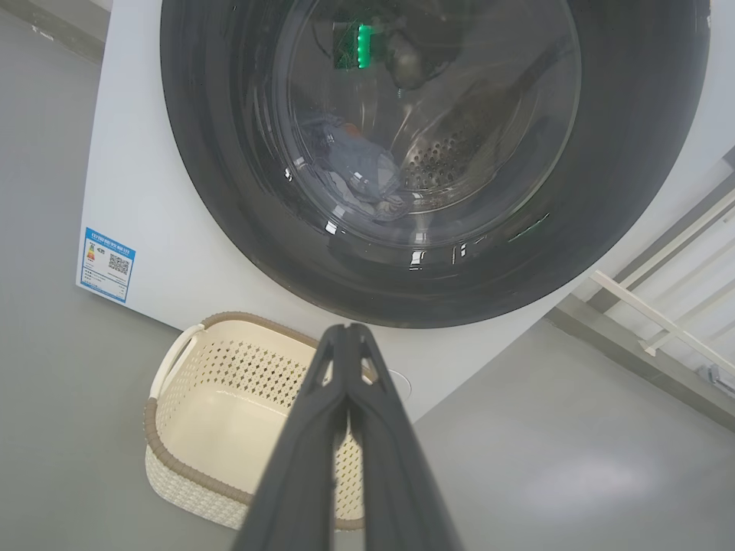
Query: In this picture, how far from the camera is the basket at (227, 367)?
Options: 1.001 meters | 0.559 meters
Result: 0.559 meters
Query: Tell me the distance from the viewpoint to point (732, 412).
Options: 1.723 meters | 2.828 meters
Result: 1.723 meters
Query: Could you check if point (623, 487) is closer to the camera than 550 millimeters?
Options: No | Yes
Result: No
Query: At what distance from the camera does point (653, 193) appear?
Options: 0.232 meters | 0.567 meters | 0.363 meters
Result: 0.363 meters
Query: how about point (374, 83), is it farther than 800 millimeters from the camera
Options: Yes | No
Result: No
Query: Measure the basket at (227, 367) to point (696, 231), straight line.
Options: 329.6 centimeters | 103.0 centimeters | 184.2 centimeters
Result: 184.2 centimeters
